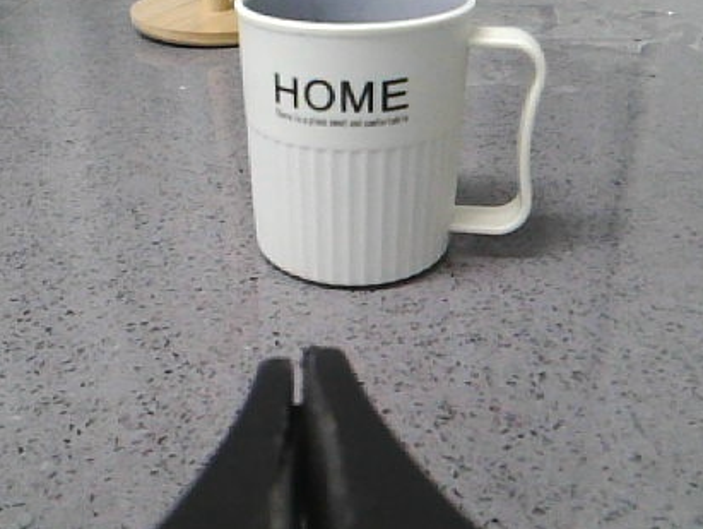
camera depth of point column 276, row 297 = 11.8 inches
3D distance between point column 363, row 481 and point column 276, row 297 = 8.6 inches
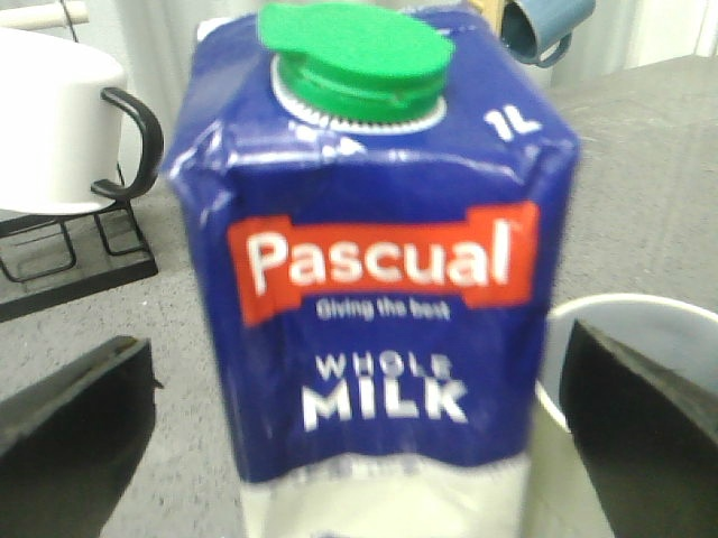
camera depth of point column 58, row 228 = 18.2 inches
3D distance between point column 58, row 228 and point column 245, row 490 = 16.1 inches
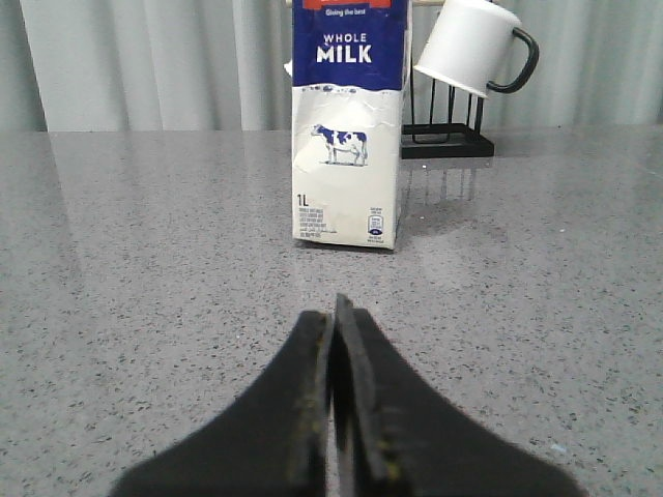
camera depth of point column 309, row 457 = 2.5 inches
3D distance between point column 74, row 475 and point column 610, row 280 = 12.0 inches
